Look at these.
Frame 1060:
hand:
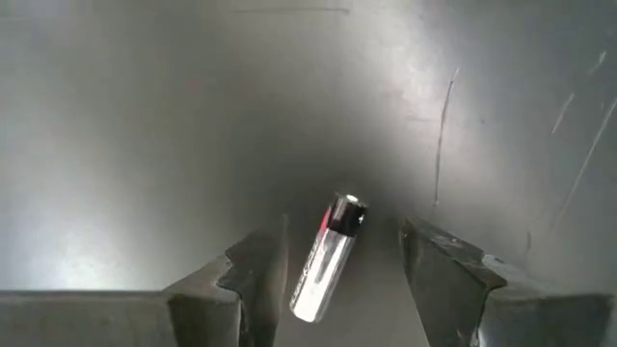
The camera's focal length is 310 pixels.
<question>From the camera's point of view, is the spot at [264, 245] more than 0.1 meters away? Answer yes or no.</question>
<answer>No</answer>
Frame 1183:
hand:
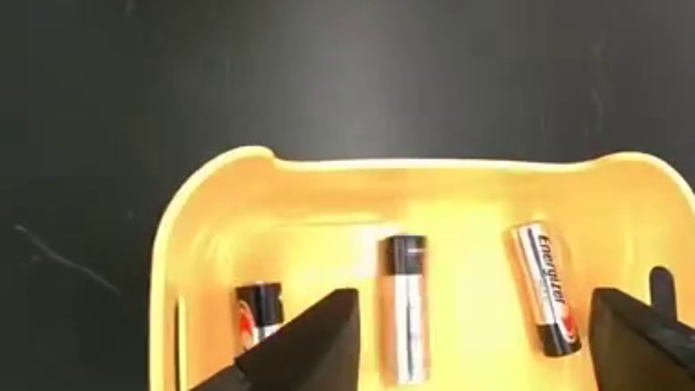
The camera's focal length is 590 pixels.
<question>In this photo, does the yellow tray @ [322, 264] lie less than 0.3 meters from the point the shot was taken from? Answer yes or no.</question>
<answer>Yes</answer>
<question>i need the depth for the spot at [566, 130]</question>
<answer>Around 0.232 meters</answer>
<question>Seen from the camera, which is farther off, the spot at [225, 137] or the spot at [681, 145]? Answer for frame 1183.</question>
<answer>The spot at [681, 145]</answer>
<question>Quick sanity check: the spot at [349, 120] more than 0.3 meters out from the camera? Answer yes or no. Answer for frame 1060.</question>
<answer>No</answer>
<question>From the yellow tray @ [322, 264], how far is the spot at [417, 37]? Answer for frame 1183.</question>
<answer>Around 0.097 meters</answer>
